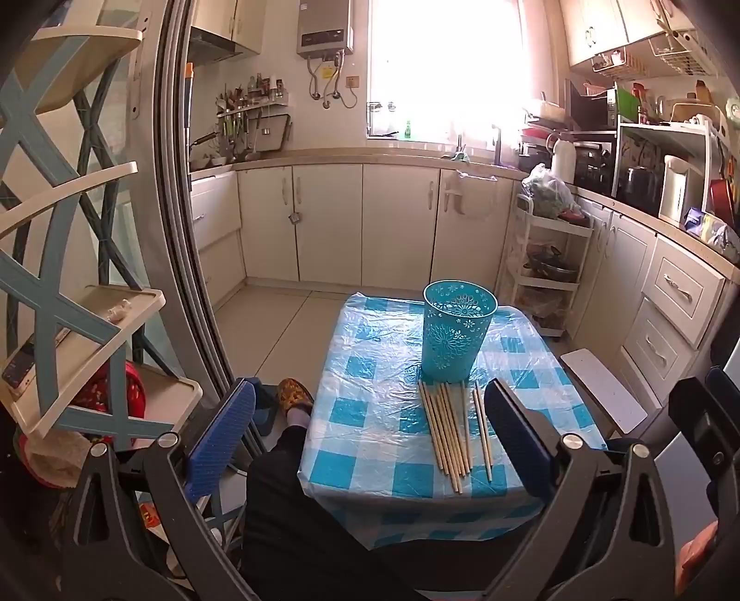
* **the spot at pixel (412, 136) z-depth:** 1635 millimetres
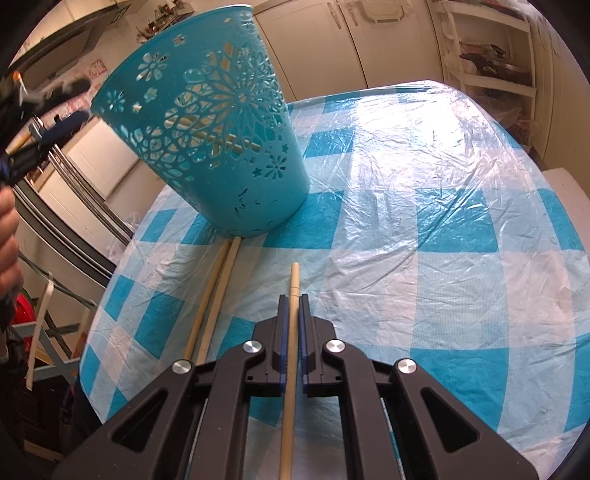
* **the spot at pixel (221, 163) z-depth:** 125 millimetres
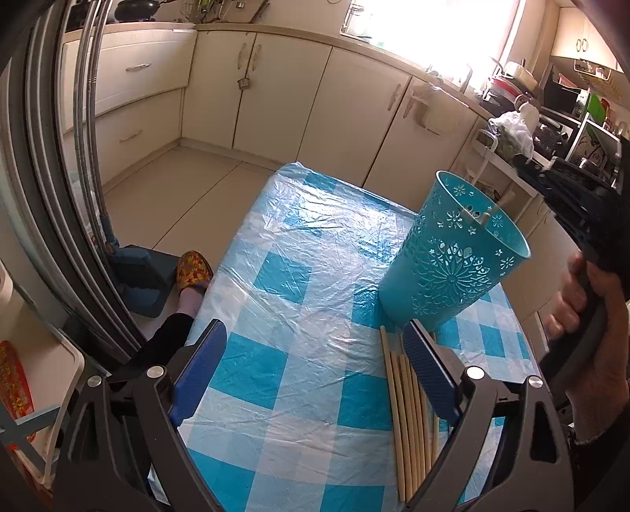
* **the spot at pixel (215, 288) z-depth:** 230 millimetres
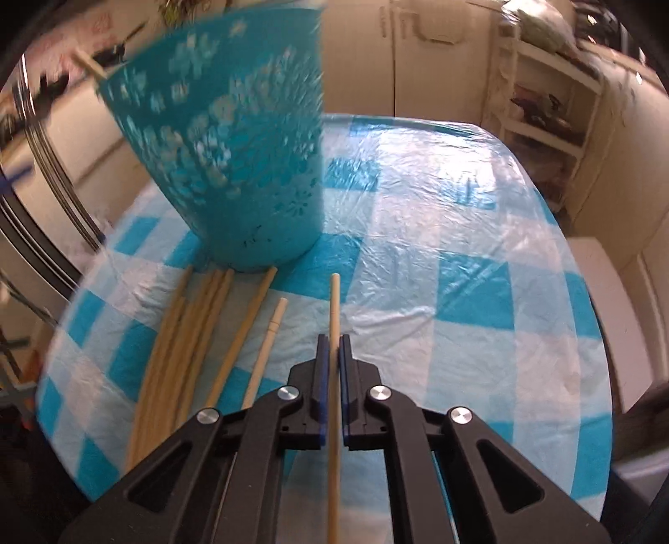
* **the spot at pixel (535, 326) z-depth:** 127 millimetres
